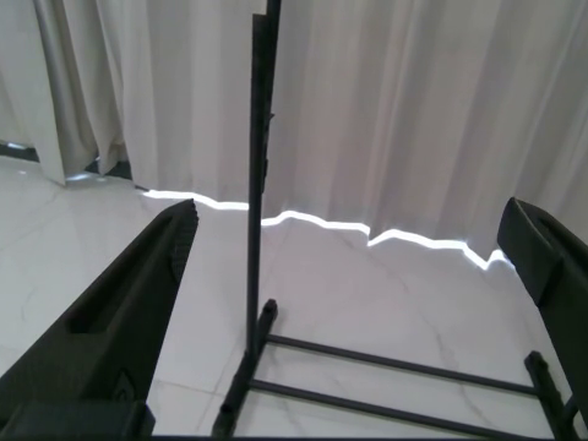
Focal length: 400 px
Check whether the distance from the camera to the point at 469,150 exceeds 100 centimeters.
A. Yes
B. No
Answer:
A
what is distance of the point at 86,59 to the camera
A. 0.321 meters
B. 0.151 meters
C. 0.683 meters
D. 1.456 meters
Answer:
D
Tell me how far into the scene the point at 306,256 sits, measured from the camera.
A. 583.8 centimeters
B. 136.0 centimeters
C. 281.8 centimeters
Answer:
B
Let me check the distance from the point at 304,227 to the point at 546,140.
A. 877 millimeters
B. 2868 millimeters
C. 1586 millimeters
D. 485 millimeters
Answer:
A
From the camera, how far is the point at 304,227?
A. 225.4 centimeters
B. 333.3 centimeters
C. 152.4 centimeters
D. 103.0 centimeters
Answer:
C
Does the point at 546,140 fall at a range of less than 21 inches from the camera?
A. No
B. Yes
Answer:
A
